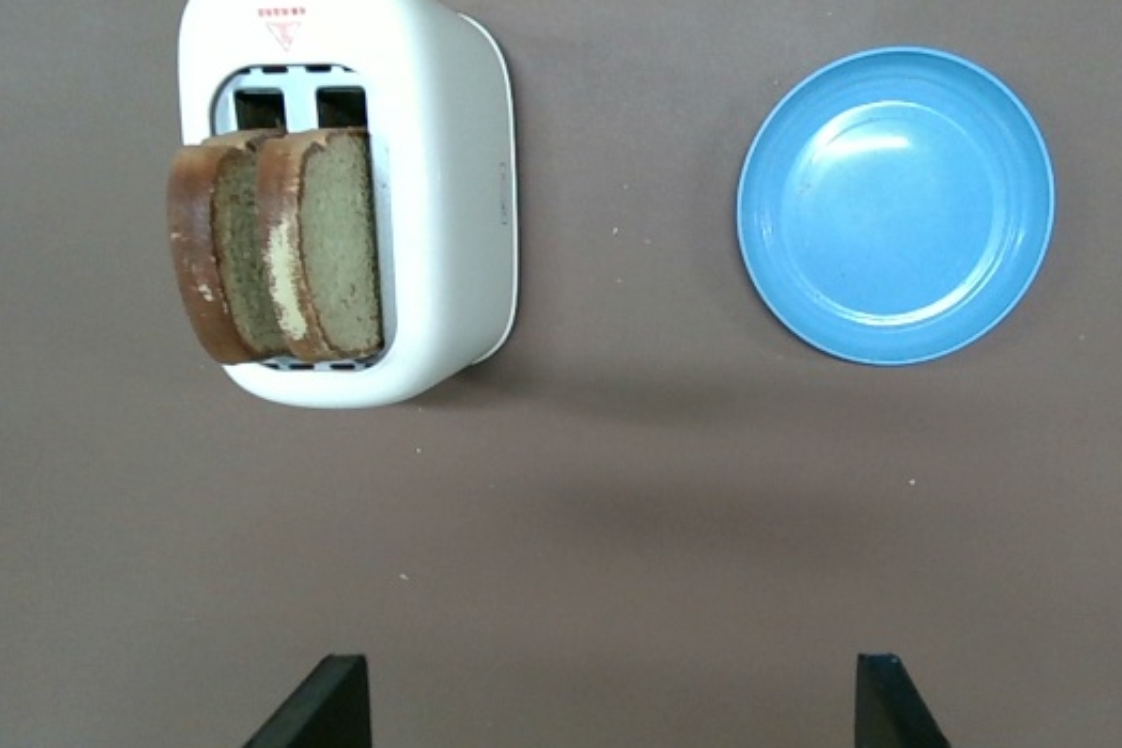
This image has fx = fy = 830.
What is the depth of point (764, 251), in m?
0.542
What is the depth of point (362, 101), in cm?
42.2
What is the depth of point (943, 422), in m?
0.572
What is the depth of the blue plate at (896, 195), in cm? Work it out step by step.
True size ≈ 20.0 cm
Edges: (895, 48), (895, 364)
Size in the image = 364 - 48 = 316 px
Depth = focal length · true size / size in the image = 830 · 20.0 / 316 = 52.5 cm
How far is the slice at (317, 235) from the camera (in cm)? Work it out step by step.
True size ≈ 10.0 cm
Edges: (310, 132), (327, 360)
Size in the image = √((327 - 310)² + (360 - 132)²) = 229 px
Depth = focal length · true size / size in the image = 830 · 10.0 / 229 = 36.2 cm
